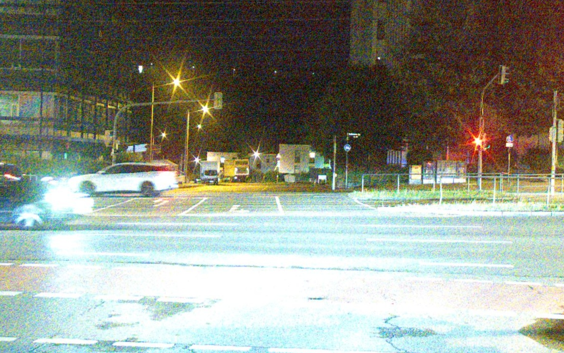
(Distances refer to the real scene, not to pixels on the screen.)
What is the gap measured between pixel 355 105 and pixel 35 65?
22.8 metres

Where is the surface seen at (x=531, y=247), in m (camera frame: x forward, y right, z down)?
(15.76, 4.85, 1.31)

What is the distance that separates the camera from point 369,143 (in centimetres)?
5903

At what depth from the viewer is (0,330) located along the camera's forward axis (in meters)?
7.55

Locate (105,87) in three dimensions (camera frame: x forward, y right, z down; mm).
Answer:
(73008, -15479, -7452)

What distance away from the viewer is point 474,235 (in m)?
17.9

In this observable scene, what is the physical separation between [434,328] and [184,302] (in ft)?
9.30

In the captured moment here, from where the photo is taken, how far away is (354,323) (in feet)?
26.8

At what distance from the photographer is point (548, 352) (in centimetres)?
712

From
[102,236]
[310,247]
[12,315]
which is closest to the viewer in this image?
[12,315]

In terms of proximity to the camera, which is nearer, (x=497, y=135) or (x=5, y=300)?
(x=5, y=300)

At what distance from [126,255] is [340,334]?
6.84 metres

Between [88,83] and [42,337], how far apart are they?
62491 millimetres

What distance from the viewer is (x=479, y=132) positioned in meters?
50.6

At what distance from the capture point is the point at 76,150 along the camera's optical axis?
6558cm

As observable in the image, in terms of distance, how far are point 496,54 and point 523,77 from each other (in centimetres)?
274

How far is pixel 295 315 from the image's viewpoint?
28.2ft

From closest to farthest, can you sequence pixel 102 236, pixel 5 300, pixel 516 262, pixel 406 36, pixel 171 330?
pixel 171 330 → pixel 5 300 → pixel 516 262 → pixel 102 236 → pixel 406 36

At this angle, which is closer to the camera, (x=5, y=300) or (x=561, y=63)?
(x=5, y=300)

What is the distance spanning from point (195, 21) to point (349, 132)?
93.9 feet

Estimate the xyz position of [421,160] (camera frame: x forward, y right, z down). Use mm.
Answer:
(61087, 10496, -1158)

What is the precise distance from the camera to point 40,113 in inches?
2356
